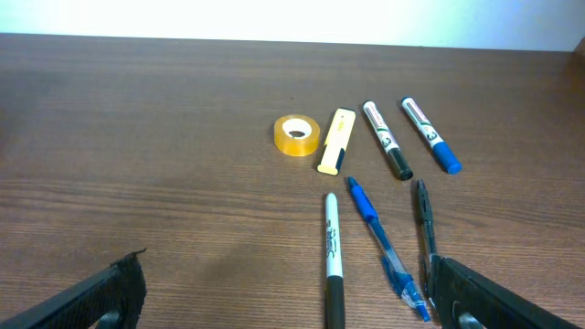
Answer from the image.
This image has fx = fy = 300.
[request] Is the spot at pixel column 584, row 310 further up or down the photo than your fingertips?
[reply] Down.
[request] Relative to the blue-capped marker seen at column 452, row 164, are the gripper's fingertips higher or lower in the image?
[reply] Lower.
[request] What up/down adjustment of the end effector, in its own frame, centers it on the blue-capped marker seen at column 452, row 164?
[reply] Down by 6.3 cm.
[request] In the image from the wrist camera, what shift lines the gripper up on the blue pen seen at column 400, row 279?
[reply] Right by 8.5 cm / down by 10.5 cm.
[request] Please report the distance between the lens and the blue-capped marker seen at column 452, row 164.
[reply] About 31.9 cm.
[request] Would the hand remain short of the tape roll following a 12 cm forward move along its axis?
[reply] Yep.
